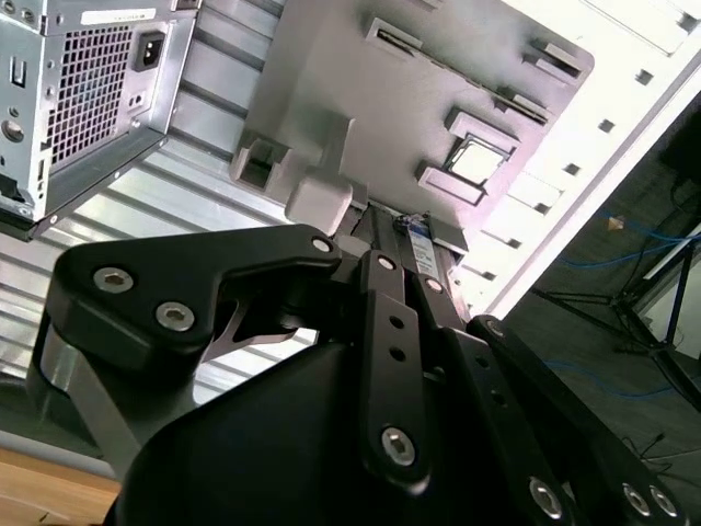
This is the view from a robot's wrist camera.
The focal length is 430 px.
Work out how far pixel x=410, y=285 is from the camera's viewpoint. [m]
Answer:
roughly 0.129 m
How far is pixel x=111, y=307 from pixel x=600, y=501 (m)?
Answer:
roughly 0.093 m
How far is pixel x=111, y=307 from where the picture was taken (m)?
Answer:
roughly 0.068 m
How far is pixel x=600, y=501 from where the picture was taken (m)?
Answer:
roughly 0.080 m
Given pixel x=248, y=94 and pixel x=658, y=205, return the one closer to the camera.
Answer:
pixel x=248, y=94
